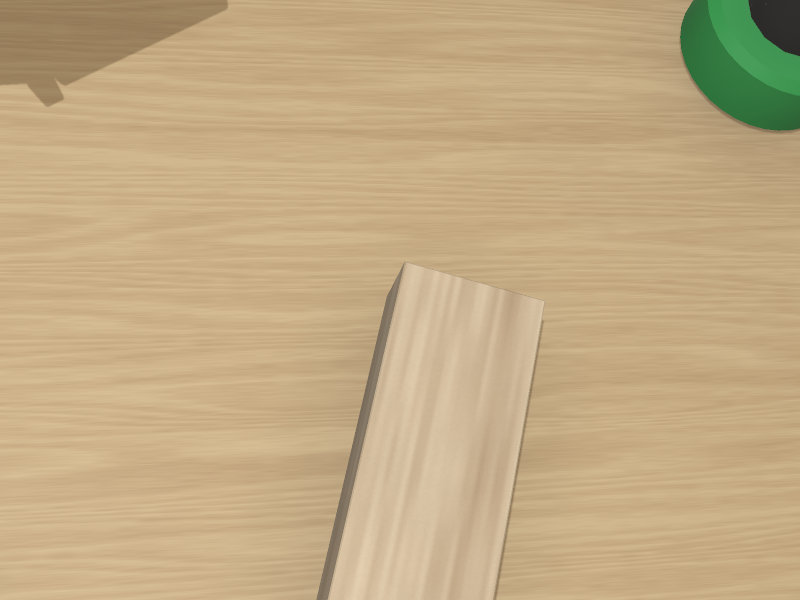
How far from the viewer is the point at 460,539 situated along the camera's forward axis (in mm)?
385

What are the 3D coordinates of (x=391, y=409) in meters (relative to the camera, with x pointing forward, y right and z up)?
(0.396, -0.003, -0.036)

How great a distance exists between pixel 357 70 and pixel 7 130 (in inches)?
5.34

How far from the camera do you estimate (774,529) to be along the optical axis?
17.50 inches

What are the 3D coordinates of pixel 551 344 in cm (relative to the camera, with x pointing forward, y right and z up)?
(45.4, 5.7, -1.7)

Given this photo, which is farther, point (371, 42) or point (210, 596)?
point (371, 42)

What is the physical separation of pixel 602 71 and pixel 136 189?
199mm

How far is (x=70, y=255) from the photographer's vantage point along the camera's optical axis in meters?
0.429

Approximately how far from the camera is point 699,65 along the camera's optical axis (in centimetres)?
50.2

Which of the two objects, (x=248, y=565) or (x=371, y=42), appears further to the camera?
(x=371, y=42)

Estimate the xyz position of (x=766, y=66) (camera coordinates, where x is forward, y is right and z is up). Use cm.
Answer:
(48.0, 14.5, 9.2)

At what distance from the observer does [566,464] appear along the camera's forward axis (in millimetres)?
437

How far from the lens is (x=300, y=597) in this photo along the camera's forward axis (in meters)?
0.401

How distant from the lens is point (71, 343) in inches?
16.41

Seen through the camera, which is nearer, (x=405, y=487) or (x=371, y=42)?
(x=405, y=487)

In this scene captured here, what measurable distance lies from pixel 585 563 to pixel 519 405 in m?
0.065

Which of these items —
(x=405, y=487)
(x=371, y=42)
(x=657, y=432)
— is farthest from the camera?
(x=371, y=42)

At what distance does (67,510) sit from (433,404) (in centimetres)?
12.5

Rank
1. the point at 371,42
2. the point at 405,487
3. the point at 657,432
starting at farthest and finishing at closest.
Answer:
the point at 371,42 → the point at 657,432 → the point at 405,487

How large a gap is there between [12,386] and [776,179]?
313mm

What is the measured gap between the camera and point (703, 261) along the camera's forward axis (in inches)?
18.95

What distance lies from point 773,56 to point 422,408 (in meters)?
0.211

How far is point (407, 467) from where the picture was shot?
39.0 centimetres
